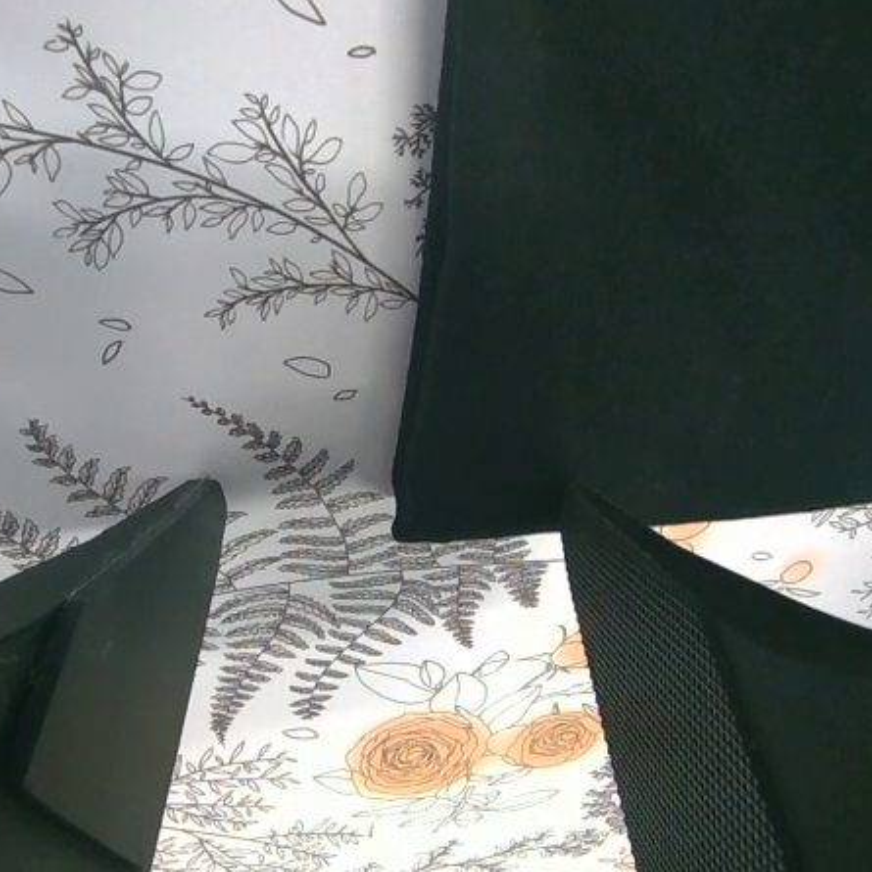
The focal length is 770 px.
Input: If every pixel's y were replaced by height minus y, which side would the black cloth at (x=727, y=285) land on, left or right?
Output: right
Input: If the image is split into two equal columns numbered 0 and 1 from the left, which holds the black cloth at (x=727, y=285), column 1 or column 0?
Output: column 1
